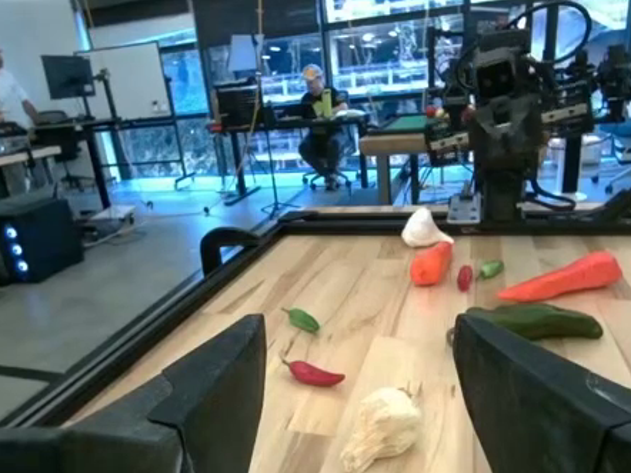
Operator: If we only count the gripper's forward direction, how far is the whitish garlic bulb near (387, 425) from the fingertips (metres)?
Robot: 0.154 m
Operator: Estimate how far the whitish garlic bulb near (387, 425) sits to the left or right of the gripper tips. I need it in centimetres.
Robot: right by 3.6 cm
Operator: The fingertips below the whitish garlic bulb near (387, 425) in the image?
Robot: no
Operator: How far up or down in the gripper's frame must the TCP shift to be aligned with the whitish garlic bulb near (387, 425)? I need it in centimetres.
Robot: down by 15.3 cm
